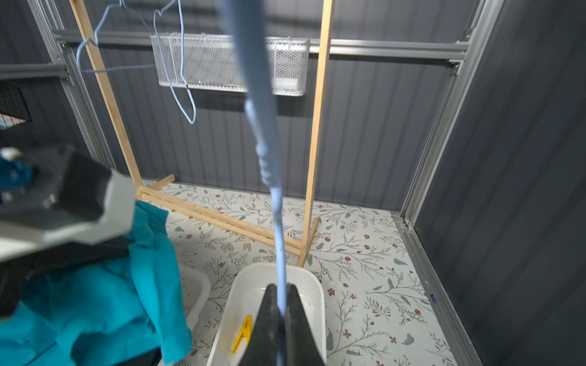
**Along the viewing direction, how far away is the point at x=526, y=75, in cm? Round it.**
36 centimeters

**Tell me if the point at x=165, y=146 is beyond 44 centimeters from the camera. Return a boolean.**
true

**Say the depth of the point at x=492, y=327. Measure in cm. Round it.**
37 centimeters

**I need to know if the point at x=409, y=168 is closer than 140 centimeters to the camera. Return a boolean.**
true

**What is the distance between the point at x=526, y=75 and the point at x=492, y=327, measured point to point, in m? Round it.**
0.43 meters

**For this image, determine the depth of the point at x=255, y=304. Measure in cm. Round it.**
41 centimeters

